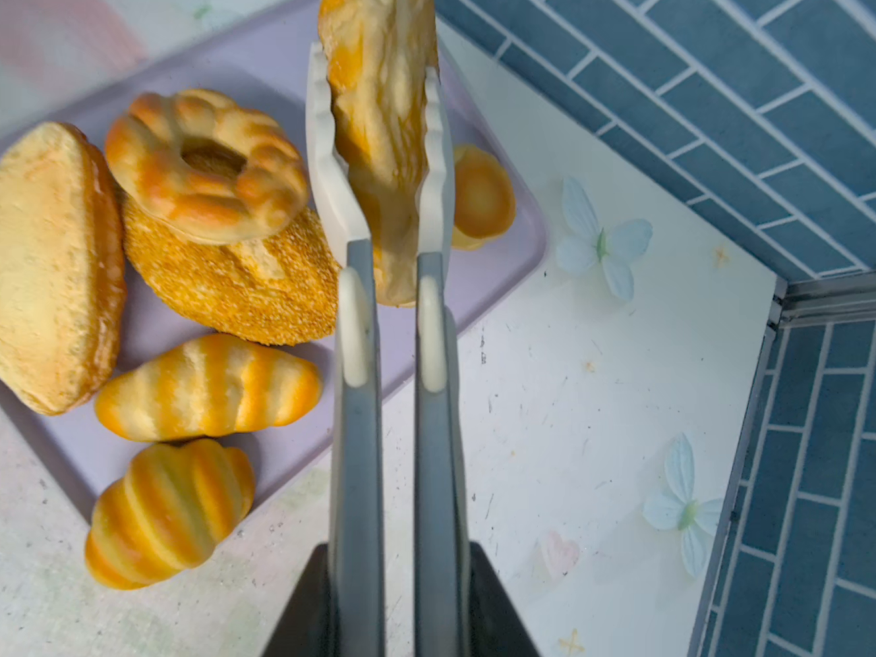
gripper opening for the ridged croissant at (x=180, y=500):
6.2 centimetres
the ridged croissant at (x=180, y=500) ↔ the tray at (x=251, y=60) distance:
27.9 centimetres
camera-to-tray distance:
32.4 centimetres
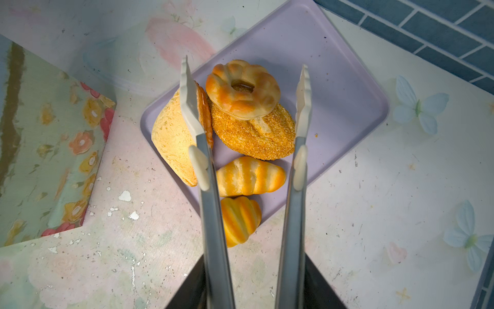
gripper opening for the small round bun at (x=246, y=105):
10.0 centimetres
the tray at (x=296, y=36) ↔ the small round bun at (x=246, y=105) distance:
19.5 centimetres
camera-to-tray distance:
31.7 centimetres
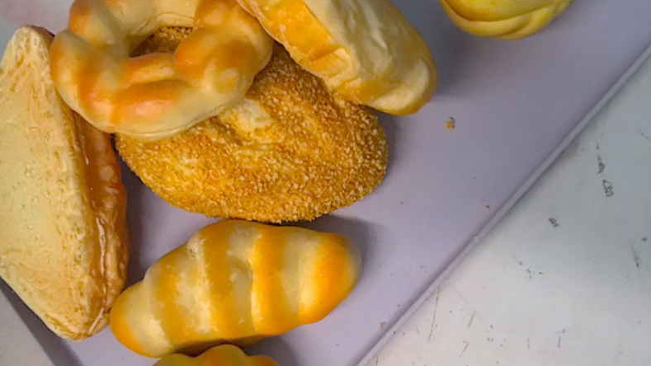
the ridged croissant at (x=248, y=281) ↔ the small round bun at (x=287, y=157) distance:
6.0 centimetres
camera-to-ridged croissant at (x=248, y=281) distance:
27.1 centimetres
